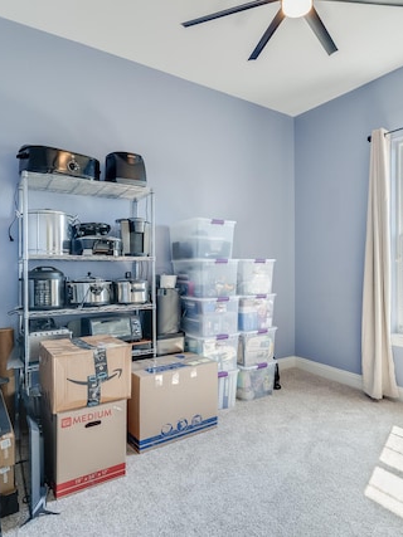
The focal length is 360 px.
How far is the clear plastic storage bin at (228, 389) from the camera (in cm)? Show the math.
Edge pixels: (228, 370), (227, 409)
True span ≈ 32.7 cm
Span in pixels = √((228 − 227)² + (409 − 370)²) = 39 px
Distance from the camera = focal length × true span / span in pixels = 360 × 32.7 / 39 = 301.8 cm
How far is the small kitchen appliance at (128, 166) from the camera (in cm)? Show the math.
Edge pixels: (104, 169), (146, 170)
True span ≈ 31.2 cm
Span in pixels = √((146 − 104)² + (170 − 169)²) = 42 px
Distance from the camera = focal length × true span / span in pixels = 360 × 31.2 / 42 = 267.4 cm
